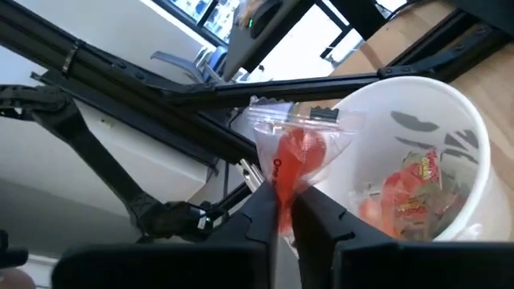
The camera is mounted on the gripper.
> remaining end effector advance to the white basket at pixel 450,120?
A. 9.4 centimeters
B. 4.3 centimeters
A. 9.4 centimeters
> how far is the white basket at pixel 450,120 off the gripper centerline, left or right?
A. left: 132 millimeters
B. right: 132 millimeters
B. right: 132 millimeters
